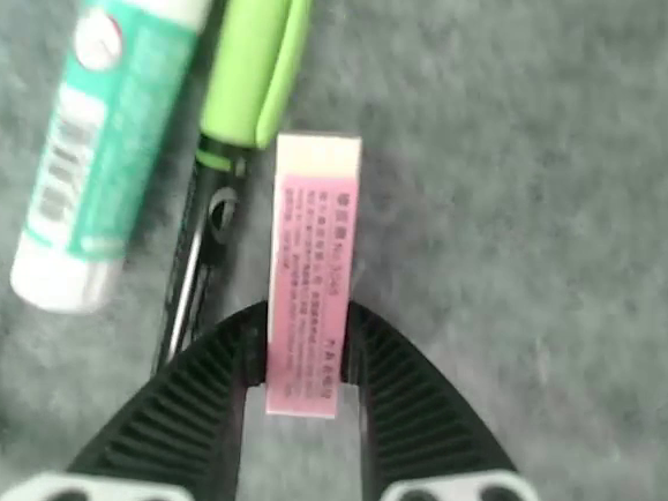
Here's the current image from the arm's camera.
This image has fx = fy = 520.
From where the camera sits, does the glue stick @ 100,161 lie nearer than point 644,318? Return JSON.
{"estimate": true}
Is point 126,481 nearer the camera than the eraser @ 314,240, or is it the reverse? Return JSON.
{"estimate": "point 126,481"}
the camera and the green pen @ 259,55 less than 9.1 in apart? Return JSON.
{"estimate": true}
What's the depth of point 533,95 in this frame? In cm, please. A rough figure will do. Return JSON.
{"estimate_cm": 11}
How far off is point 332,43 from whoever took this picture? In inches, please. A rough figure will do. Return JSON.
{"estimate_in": 4}
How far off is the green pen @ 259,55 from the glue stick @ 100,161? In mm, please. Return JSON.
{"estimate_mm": 35}
